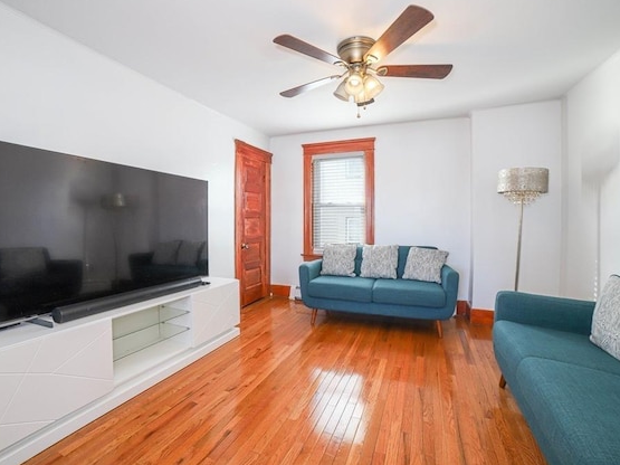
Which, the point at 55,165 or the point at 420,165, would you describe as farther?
the point at 420,165

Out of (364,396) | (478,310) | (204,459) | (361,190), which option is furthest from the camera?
(361,190)

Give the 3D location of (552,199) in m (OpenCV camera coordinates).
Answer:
(2.74, -0.38, 3.61)

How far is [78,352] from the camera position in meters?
1.77

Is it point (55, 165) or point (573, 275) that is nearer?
point (55, 165)

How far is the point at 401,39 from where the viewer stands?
1.76 m

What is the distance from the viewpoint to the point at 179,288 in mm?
2704

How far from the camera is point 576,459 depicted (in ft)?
3.42

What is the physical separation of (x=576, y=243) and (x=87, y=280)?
433 centimetres

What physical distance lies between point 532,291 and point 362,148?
2753mm

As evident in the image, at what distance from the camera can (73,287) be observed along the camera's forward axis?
1971 millimetres

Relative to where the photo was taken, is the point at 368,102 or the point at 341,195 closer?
the point at 368,102

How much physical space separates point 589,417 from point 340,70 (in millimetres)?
2747

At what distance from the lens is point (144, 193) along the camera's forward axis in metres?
2.46

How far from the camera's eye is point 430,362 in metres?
2.72

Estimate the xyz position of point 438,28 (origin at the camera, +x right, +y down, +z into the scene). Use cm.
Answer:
(88, -140, 215)

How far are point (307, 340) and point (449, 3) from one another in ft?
9.62

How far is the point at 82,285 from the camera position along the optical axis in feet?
6.63

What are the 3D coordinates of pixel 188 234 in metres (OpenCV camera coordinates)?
(-1.16, 0.01, 2.91)

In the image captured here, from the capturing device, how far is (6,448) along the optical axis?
1.49 metres

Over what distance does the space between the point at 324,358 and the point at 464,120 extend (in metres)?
3.47

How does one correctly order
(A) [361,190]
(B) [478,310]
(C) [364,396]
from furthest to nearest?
1. (A) [361,190]
2. (B) [478,310]
3. (C) [364,396]

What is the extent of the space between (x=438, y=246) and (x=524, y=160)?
140 cm
